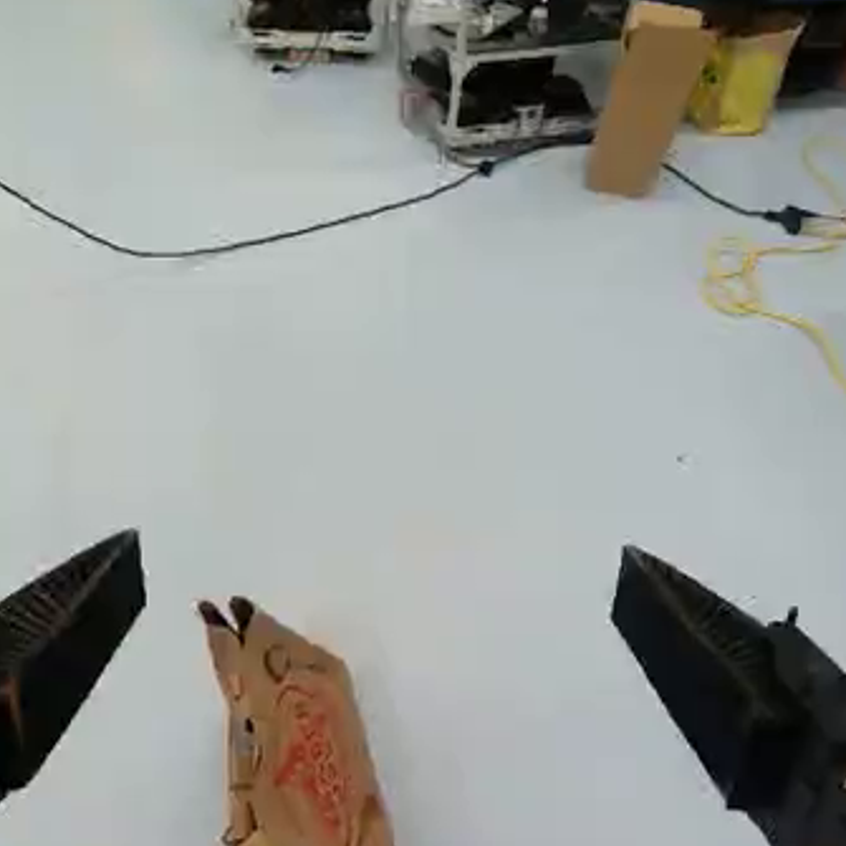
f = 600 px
| the tall cardboard box near [665, 39] width estimate | 0.196 metres |
| lens-to-tall cardboard box near [665, 39] distance | 1.440 metres |
| distance camera to the brown paper grocery bag near [306, 829] | 0.608 metres |
